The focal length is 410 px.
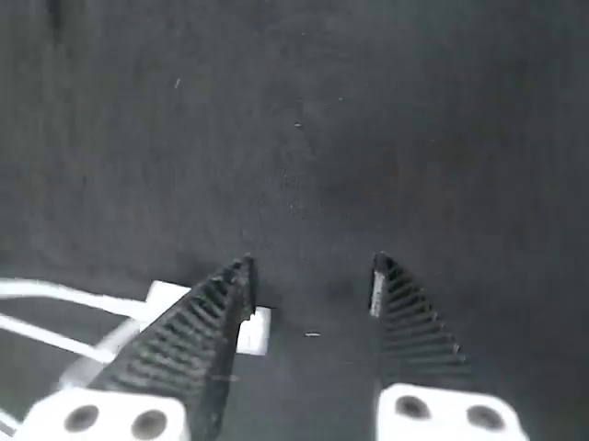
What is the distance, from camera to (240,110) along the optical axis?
0.507ft

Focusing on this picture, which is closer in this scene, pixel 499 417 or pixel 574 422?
pixel 499 417

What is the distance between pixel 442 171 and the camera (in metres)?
0.16

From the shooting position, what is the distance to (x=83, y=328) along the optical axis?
0.543ft

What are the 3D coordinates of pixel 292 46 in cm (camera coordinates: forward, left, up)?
(15.2, 0.3, 6.4)

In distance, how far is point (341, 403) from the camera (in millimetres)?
173

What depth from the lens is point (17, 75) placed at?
5.90 inches

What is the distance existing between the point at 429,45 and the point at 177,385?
0.463 ft

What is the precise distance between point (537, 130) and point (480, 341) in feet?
0.28

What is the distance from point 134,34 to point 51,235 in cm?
8.2

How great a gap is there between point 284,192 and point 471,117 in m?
0.08

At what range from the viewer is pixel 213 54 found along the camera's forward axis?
0.15m

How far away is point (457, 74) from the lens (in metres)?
0.16

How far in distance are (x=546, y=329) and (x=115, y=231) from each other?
176 millimetres

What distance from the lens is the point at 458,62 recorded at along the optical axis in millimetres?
156

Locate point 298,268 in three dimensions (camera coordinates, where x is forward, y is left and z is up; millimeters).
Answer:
(164, 1, -19)

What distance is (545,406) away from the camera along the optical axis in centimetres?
17.5

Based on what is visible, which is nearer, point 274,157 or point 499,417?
point 499,417

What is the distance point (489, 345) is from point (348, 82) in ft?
0.39

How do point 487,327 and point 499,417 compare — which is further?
point 487,327

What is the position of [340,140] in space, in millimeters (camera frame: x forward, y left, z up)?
(158, -15, 31)
